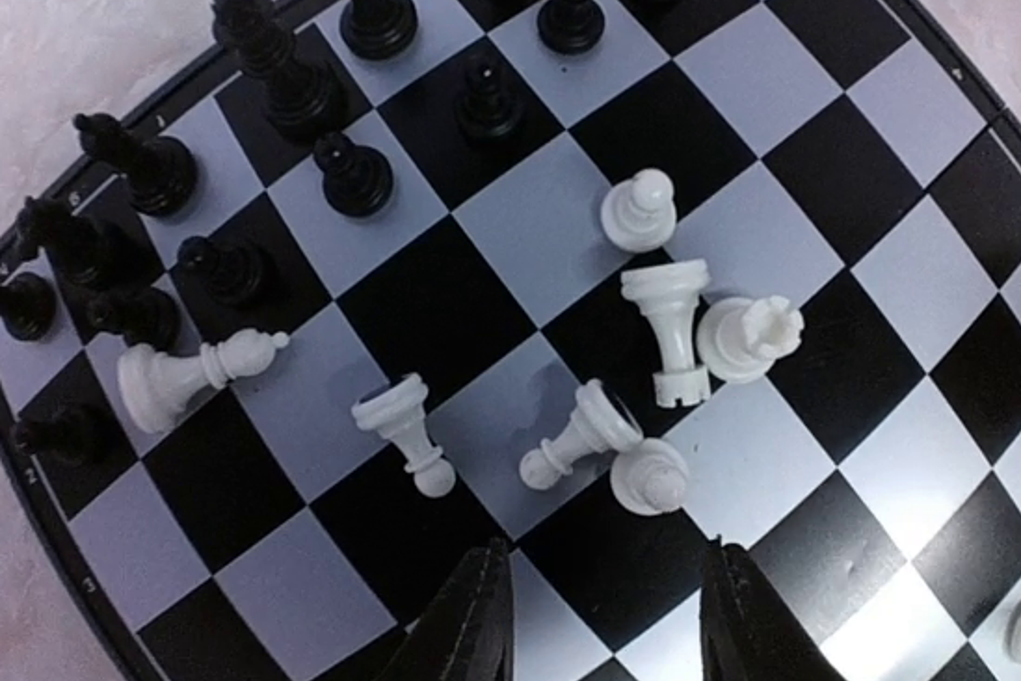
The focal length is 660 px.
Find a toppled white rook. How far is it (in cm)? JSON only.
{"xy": [666, 289], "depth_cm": 12.2}
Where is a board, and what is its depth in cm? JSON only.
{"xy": [919, 475], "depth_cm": 13.4}
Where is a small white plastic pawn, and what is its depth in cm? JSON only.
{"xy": [597, 428], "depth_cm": 11.8}
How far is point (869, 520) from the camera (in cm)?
13.1
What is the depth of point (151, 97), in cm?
13.9
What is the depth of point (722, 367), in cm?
13.0
